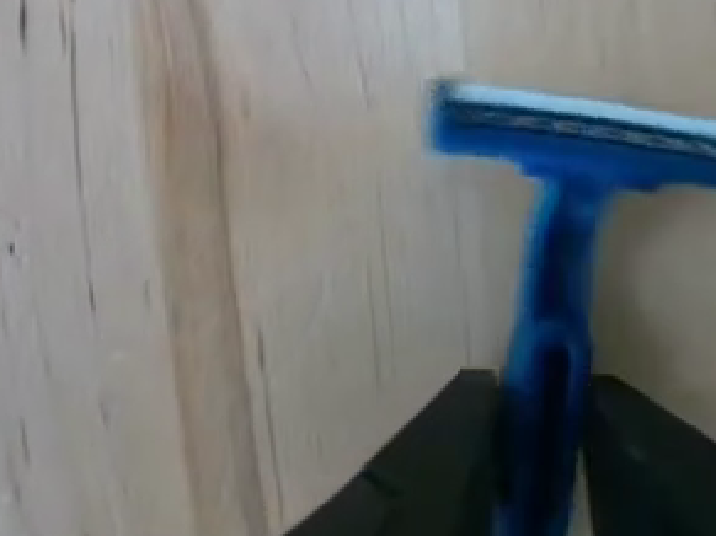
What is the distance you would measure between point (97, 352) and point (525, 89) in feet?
0.199

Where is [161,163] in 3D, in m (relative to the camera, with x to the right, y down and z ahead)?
(-0.023, -0.012, 0.099)

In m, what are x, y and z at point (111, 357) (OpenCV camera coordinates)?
(-0.030, 0.011, 0.102)

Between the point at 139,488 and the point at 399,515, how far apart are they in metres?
0.048

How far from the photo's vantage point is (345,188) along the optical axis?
0.096 meters

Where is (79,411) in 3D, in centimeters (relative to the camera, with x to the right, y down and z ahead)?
(-3.4, 1.8, 10.3)

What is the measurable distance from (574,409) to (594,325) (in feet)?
0.034

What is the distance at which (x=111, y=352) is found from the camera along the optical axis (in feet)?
0.334

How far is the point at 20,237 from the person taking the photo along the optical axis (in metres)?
0.102

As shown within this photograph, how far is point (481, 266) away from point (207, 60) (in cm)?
4.0

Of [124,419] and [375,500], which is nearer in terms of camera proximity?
[375,500]

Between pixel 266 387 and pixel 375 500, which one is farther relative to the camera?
pixel 266 387

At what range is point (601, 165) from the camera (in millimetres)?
87

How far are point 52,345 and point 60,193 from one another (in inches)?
0.73

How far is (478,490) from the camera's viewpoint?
0.080 metres

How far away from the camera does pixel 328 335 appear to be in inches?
3.85

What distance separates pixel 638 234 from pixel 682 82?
0.061 ft

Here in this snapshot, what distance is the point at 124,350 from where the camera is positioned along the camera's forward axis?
0.333 ft

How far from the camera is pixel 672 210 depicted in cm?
9.1

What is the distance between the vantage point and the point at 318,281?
0.320ft
